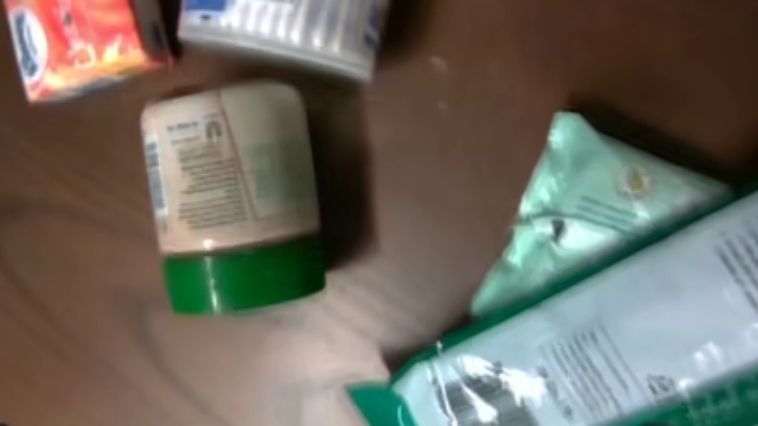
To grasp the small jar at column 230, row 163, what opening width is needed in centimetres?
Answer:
6.2 cm.
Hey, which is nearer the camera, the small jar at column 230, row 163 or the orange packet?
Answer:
The small jar.
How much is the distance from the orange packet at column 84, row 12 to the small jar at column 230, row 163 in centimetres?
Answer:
11.7 cm.
